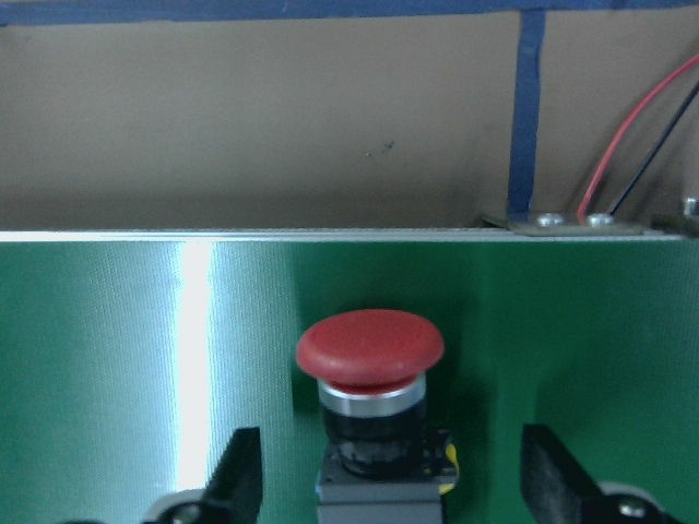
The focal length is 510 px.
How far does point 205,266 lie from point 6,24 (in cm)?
16.6

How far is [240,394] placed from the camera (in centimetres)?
16.6

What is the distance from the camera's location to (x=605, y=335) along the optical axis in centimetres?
15.0

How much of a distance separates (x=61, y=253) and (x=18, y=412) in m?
0.06

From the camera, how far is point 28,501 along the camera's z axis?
180mm

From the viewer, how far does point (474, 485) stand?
0.16 meters

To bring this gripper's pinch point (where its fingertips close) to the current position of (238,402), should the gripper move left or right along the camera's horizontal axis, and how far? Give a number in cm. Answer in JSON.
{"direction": "left", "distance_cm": 4.9}

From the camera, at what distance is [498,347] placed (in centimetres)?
15.4

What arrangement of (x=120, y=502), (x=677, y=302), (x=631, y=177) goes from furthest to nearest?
(x=631, y=177), (x=120, y=502), (x=677, y=302)

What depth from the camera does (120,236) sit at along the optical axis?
16.1 centimetres

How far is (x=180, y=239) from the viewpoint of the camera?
0.518ft

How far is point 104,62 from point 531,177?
0.19m

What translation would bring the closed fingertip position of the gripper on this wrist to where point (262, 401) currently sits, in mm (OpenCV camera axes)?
(-41, -12, 5)

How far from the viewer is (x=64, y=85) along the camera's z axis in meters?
0.23

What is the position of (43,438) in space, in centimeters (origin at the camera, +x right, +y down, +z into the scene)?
(-10.7, 6.1, 17.6)

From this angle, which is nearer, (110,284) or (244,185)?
(110,284)

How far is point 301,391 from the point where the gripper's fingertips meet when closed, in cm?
3.2

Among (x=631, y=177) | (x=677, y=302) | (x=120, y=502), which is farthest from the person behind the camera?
(x=631, y=177)

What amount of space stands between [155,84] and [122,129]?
0.03m

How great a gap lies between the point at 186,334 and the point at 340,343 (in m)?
0.06

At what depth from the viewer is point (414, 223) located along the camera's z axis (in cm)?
22.1

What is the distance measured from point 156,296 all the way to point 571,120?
0.17 m

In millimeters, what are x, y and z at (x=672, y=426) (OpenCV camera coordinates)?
(97, 50, 153)

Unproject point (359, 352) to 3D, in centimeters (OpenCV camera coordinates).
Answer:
(0.2, 2.4, 13.6)

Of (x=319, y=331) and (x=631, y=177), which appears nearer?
(x=319, y=331)

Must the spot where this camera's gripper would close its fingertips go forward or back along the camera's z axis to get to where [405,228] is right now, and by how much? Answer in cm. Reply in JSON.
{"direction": "forward", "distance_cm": 6.2}
